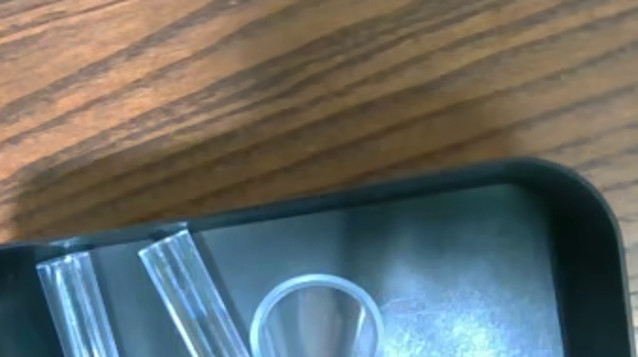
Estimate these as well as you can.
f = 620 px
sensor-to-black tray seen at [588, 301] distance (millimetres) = 159
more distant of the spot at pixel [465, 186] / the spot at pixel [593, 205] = spot at pixel [465, 186]
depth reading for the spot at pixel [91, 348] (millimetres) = 209
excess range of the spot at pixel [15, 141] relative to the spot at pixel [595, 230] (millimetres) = 72
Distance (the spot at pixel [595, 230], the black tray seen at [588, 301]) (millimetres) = 26
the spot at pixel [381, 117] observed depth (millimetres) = 186
